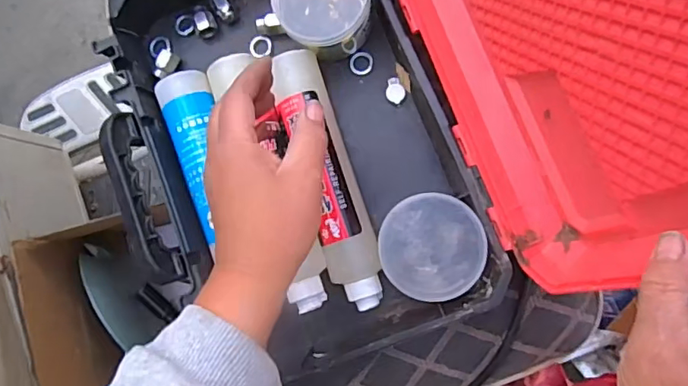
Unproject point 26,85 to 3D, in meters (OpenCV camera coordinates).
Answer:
(-0.659, -0.224, 1.089)

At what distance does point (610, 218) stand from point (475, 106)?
0.412ft

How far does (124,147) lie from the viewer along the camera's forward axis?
0.43 metres

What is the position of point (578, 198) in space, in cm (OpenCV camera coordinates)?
(16.0, 0.3, 37.4)

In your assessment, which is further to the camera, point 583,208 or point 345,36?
point 345,36

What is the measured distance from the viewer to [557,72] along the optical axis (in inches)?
13.62

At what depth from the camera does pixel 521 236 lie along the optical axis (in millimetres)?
404

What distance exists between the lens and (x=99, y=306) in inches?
24.98

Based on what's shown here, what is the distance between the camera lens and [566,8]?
32.2cm

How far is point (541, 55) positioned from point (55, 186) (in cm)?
66.3

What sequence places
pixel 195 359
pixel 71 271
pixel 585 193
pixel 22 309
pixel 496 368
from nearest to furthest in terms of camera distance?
pixel 195 359 → pixel 585 193 → pixel 496 368 → pixel 22 309 → pixel 71 271

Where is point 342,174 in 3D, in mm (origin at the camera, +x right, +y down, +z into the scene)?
(-1, -16, 448)

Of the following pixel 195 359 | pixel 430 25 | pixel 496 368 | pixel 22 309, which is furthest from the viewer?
pixel 22 309

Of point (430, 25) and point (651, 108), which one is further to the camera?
point (430, 25)

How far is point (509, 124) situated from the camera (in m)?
0.41

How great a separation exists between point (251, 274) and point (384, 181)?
208 millimetres

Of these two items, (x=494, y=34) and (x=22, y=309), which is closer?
(x=494, y=34)

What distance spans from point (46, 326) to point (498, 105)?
21.32 inches

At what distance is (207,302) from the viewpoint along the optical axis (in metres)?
0.30

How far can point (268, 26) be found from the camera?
48.9cm

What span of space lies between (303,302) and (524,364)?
20.2cm

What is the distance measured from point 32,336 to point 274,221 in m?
0.43

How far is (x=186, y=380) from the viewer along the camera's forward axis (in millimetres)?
266
